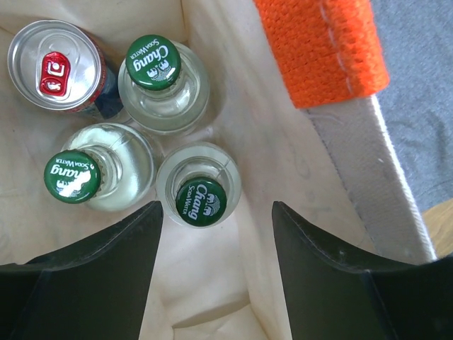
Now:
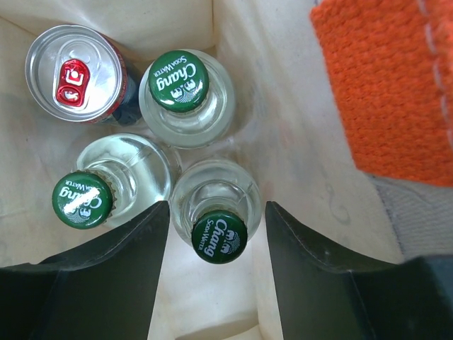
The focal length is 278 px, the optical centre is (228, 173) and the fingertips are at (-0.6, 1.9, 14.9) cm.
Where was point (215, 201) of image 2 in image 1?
[196, 173]
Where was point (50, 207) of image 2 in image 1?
[40, 192]
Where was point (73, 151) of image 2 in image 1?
[57, 143]
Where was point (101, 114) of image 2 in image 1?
[83, 102]
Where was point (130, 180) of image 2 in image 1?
[115, 161]
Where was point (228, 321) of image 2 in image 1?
[222, 304]
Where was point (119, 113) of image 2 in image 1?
[101, 105]
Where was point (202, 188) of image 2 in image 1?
[184, 167]
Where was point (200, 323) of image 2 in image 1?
[195, 308]
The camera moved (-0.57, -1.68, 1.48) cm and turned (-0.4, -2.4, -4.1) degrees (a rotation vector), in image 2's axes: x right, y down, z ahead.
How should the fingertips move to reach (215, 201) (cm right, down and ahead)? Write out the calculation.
Match in image 1: (196, 173)
Lens distortion: small
With the camera's turn undone = (196, 173) rotated by (0.4, 2.4, 4.1) degrees = (208, 169)
Parallax in y = 169 - 201 = -32 px
Pixels from centre = 169 - 173 = -4 px
Depth = (focal length · move down - pixels from centre · move ahead) / parallax = (278 · (-1.68) - (-4) · 1.48) / (-32) = (-467.04 - (-5.92)) / (-32) = -461.12 / (-32) = 14.4 cm
Right of the camera = (x - centre x) · depth / focal length = (215 - 228) · 14.4 / 278 = -0.7 cm
Down from the camera = (y - centre y) · depth / focal length = (201 - 173) · 14.4 / 278 = 1.5 cm
Offset = (right, down, depth) - fingertips = (-0.7, 1.5, 14.4) - (-0.6, 1.9, 14.9) = (-0.1, -0.4, -0.5) cm
Would the fingertips close on that exact spot? yes
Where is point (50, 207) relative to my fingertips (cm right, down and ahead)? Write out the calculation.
Match in image 1: (40, 192)
Lens distortion: small
With the camera's turn undone = (40, 192) rotated by (0.4, 2.4, 4.1) degrees = (56, 177)
Parallax in y = 177 - 207 = -30 px
Pixels from centre = 177 - 173 = 4 px
Depth = (focal length · move down - pixels from centre · move ahead) / parallax = (278 · (-1.68) - 4 · 1.48) / (-30) = (-467.04 - 5.92) / (-30) = -472.96 / (-30) = 15.8 cm
Right of the camera = (x - centre x) · depth / focal length = (50 - 228) · 15.8 / 278 = -10.1 cm
Down from the camera = (y - centre y) · depth / focal length = (207 - 173) · 15.8 / 278 = 1.9 cm
Offset = (right, down, depth) - fingertips = (-10.1, 1.9, 15.8) - (-0.6, 1.9, 14.9) = (-9.5, 0.0, 0.9) cm
Would the fingertips close on that exact spot? no
